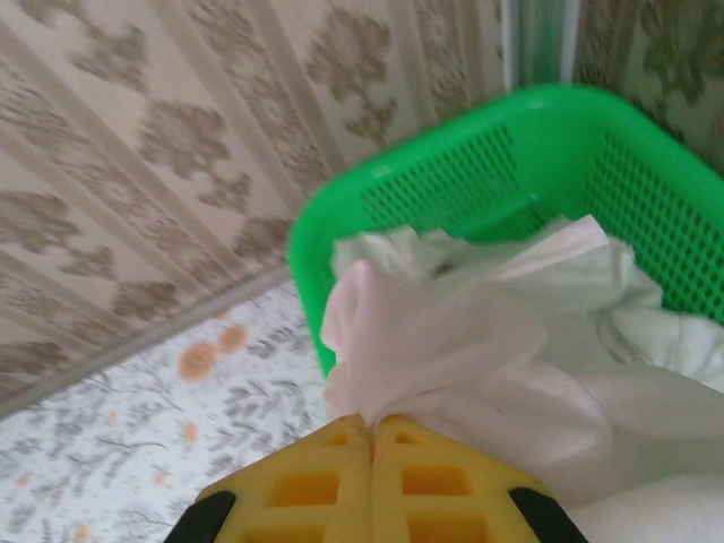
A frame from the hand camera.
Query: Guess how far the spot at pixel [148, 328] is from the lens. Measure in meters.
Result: Approximately 0.480 m.
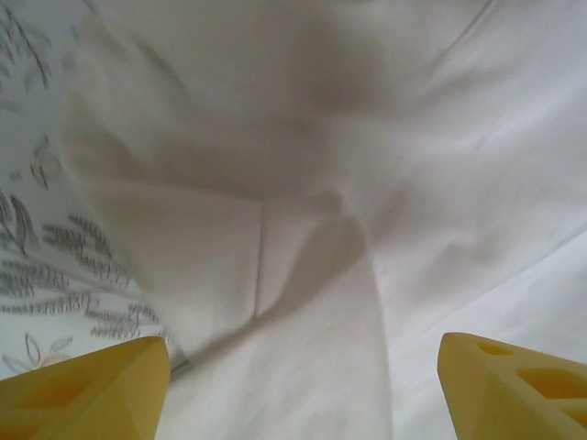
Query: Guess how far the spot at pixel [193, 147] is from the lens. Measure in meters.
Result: Approximately 0.123 m.
